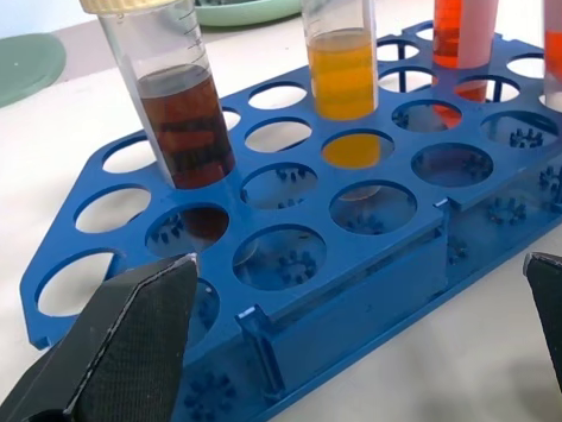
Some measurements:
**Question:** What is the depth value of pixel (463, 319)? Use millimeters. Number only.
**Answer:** 160

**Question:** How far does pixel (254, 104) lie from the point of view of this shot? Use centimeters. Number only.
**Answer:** 29.4

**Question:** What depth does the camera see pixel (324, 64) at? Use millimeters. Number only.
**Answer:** 190

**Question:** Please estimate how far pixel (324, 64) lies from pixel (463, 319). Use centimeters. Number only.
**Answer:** 11.1

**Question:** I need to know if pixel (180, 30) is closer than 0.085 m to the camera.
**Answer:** No

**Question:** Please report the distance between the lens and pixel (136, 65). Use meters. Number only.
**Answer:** 0.151

